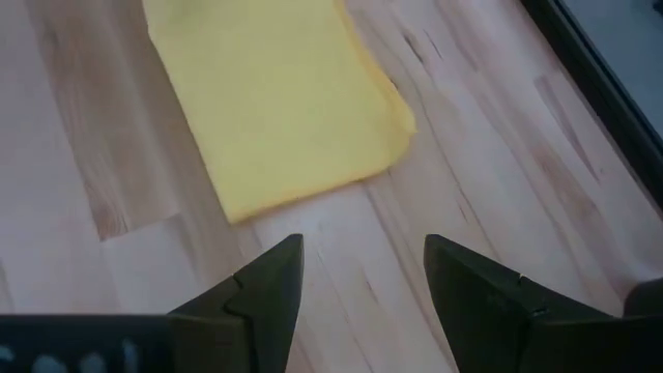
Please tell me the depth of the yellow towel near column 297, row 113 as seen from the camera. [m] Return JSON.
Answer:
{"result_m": 0.237}
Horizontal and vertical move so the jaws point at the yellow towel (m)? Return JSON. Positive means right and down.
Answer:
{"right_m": -0.035, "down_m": -0.022}
